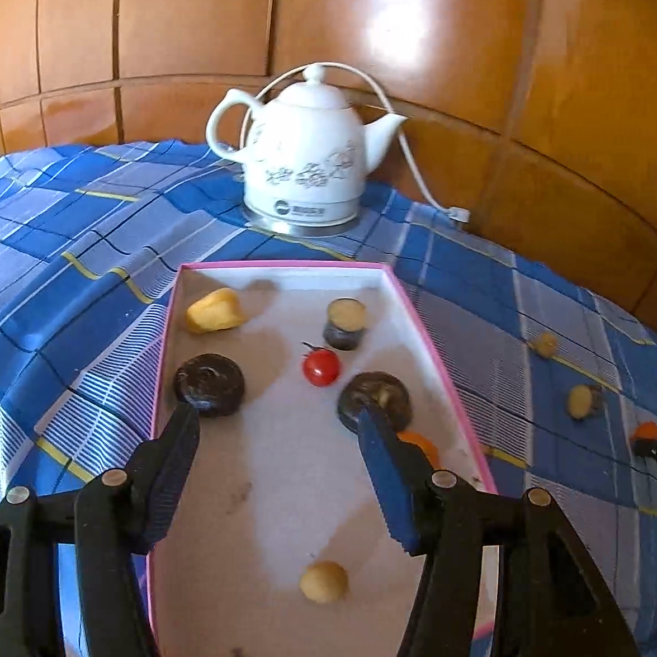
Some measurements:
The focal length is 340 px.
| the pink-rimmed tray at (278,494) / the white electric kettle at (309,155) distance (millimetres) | 311 |
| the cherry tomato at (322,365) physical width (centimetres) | 2.6 |
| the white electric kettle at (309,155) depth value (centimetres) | 32.8 |
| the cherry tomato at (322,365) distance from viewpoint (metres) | 0.226 |
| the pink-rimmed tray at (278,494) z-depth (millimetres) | 179 |
